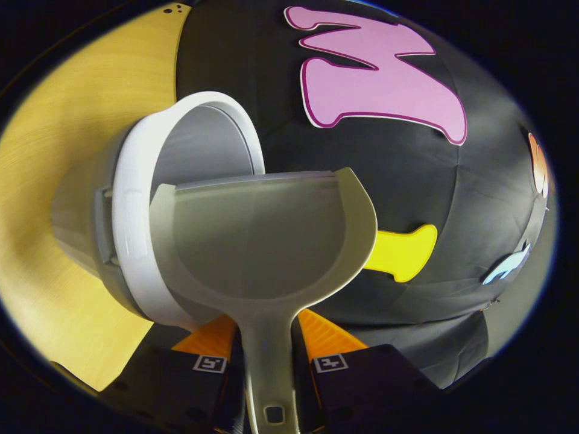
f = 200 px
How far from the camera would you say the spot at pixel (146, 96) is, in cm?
22.6 cm
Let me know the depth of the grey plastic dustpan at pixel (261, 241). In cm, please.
17.2 cm
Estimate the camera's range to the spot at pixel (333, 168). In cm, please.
33.0 cm
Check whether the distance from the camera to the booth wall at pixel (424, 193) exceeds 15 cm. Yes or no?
yes
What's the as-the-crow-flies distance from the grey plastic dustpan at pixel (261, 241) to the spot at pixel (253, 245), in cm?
0.8 cm
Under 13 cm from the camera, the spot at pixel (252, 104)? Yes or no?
no
